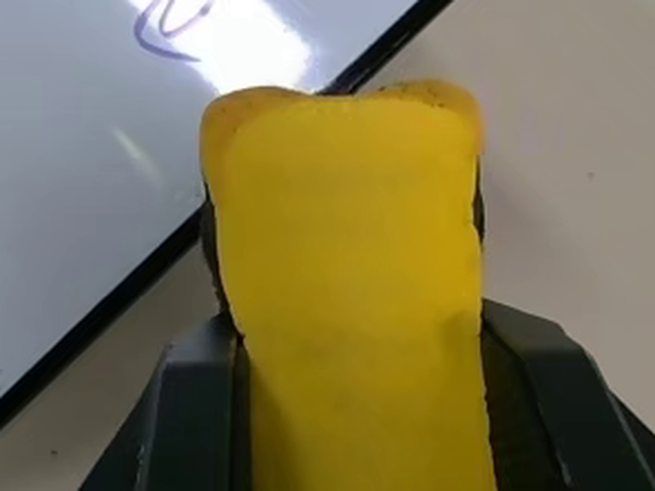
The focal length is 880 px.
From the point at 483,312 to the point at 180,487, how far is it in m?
0.040

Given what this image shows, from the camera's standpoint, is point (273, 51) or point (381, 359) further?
point (273, 51)

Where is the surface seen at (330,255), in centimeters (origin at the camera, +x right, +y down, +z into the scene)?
(0.0, 0.1, 8.7)

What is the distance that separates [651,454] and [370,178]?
0.037m

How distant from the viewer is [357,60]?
7.70 inches

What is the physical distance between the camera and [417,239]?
0.089 meters

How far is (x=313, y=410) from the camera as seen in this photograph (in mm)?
82

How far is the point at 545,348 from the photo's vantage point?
83mm

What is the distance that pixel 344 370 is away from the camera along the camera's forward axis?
3.27 inches

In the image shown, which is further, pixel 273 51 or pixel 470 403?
pixel 273 51

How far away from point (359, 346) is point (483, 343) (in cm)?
1.4

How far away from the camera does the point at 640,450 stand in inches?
2.81

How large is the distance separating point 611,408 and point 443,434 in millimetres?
16

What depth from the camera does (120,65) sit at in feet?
0.658

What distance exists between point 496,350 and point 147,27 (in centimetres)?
14.2

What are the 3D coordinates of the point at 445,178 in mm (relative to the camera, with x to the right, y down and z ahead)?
(12, -7, 93)

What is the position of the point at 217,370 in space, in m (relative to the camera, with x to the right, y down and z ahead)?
(-0.010, 0.011, 0.080)

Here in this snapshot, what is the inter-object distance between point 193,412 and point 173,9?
0.146 meters

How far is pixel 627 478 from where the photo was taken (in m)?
0.068

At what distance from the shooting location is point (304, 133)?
3.62 inches
